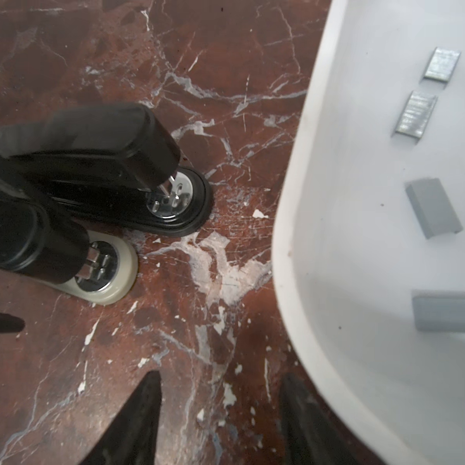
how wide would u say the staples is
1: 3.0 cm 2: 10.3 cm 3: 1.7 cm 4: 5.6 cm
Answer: 3
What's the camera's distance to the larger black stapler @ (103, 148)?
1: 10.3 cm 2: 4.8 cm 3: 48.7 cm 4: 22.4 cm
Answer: 1
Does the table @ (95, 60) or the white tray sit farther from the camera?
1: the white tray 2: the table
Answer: 2
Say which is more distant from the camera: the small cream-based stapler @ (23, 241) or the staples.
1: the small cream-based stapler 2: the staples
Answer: 2
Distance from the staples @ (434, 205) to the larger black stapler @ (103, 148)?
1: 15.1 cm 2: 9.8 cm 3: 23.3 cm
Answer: 1
